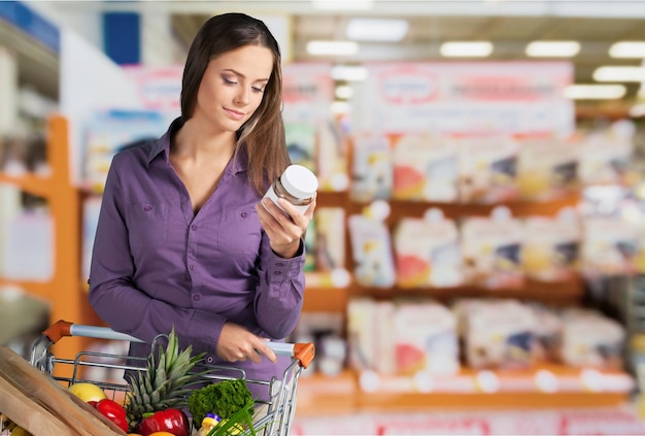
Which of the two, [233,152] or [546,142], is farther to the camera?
[546,142]

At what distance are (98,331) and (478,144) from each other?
7.14 ft

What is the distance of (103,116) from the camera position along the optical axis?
9.40ft

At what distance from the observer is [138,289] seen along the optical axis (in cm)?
137

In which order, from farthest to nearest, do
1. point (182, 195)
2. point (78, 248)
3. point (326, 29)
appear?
point (326, 29)
point (78, 248)
point (182, 195)

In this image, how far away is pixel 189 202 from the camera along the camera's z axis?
1.35 m

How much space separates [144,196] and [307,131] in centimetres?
165

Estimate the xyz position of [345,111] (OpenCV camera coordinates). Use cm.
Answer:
(13, -58, 341)

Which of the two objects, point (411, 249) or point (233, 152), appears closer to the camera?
point (233, 152)

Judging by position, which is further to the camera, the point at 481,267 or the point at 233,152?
the point at 481,267

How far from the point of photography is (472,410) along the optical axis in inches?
124

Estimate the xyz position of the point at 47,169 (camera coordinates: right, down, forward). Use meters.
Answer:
(-1.29, -0.23, 2.92)

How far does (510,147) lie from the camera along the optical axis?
297 centimetres

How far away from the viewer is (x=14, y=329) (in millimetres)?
3465

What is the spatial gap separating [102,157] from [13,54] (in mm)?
1275

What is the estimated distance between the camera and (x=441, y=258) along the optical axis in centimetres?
300

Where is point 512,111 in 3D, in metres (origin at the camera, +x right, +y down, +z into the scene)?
(0.96, -0.53, 3.13)

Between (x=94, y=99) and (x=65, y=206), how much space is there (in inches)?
20.3

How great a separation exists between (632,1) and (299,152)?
187cm

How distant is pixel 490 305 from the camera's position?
10.1 ft

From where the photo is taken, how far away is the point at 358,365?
3045 millimetres

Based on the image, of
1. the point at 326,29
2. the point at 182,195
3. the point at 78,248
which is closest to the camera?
the point at 182,195

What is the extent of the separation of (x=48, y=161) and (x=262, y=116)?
6.24 ft
